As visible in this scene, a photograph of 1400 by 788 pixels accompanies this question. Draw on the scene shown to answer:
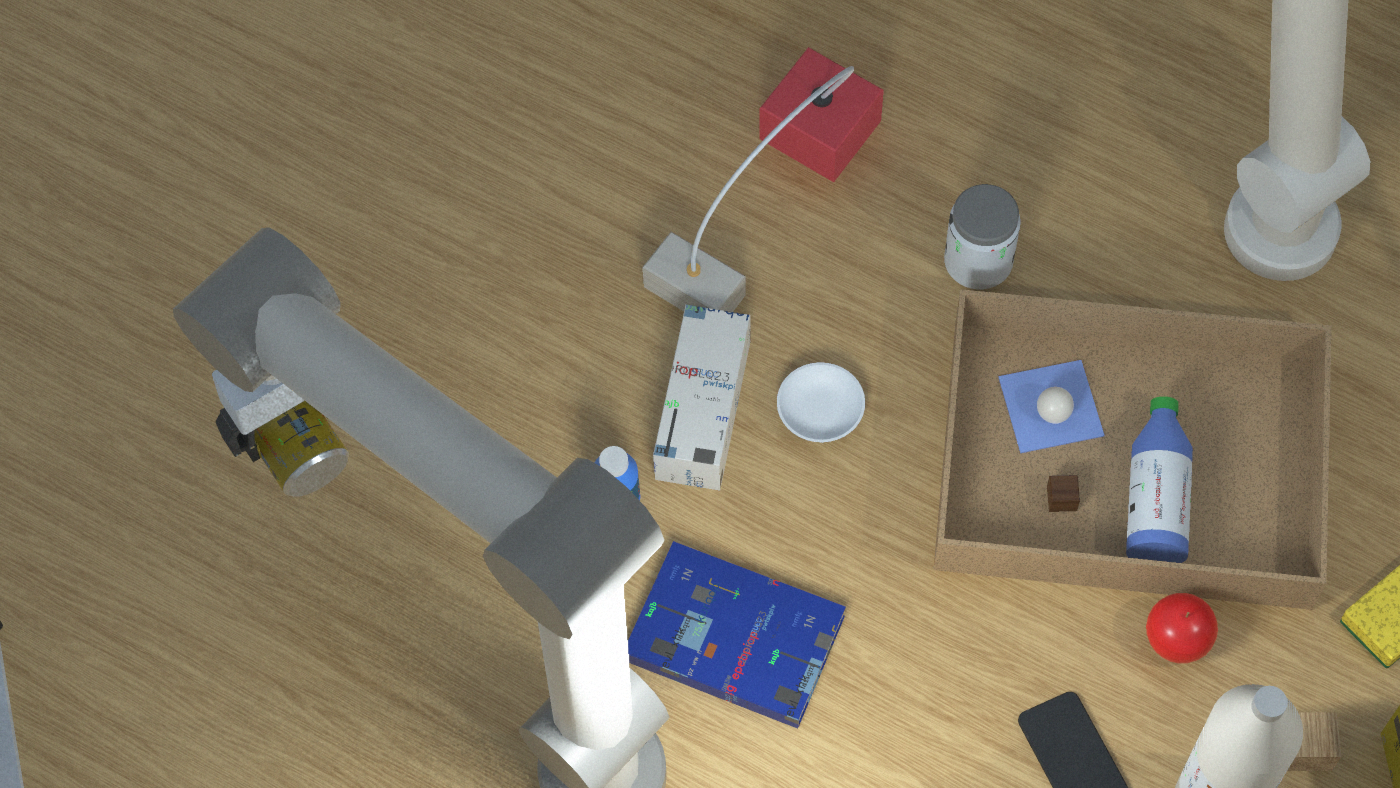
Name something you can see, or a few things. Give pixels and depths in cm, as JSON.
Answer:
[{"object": "cube", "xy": [1318, 743], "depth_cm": 265.6}, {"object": "jar", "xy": [982, 236], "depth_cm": 284.0}]

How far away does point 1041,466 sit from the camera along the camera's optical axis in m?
2.842

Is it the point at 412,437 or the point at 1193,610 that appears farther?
the point at 1193,610

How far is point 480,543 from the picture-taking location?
110.97 inches

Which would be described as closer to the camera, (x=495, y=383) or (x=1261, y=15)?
(x=495, y=383)

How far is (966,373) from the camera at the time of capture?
2892mm

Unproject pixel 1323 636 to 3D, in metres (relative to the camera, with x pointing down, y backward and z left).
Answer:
(0.254, -2.755, -0.654)

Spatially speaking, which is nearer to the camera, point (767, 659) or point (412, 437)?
point (412, 437)

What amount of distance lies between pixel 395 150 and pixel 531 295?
0.822 ft

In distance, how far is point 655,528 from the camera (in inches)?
82.93

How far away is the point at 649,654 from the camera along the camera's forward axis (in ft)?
8.960

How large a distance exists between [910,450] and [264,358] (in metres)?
0.847

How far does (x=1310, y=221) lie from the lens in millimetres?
2873

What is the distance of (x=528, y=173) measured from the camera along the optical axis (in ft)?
9.895

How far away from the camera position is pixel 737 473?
284.8 centimetres

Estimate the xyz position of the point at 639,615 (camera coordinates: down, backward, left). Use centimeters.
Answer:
(23.2, -275.0, 6.3)

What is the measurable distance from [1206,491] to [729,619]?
53.6 cm

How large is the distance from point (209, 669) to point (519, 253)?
585 millimetres
